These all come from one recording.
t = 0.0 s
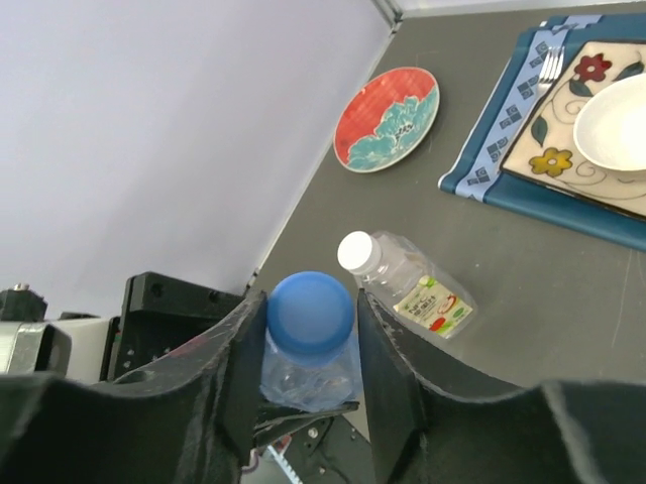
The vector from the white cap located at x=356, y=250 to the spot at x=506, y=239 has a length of 25.8 centimeters.
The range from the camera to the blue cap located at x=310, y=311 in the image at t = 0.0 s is 14.0 centimeters.
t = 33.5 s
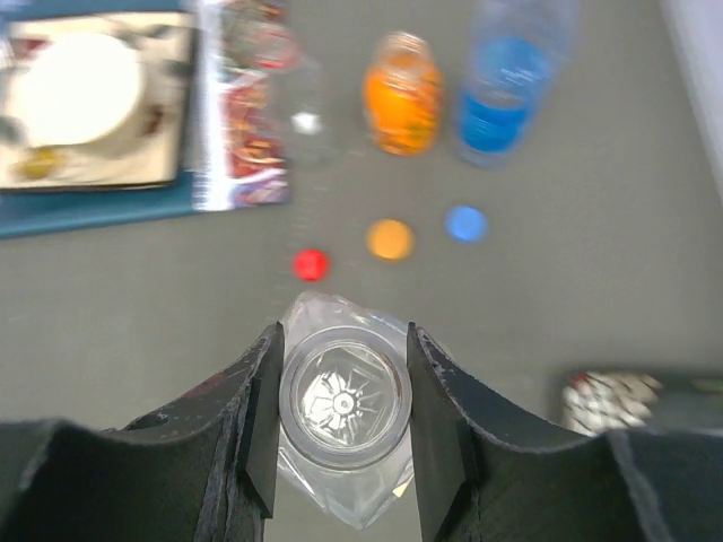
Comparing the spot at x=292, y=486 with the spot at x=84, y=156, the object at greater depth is the spot at x=84, y=156.
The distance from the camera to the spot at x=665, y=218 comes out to 41.0 centimeters.
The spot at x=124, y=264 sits 44.6 centimeters from the camera.
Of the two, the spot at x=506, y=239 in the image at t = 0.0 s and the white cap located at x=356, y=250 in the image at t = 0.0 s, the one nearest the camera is the white cap located at x=356, y=250 in the image at t = 0.0 s.
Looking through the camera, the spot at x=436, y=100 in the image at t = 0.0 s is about 65.7 centimeters away.
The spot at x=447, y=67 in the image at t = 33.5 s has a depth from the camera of 46.3 centimeters.
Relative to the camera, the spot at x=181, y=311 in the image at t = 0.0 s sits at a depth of 21.5 centimeters.
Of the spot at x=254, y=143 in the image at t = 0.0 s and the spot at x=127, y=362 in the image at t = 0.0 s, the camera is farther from the spot at x=254, y=143 in the image at t = 0.0 s.
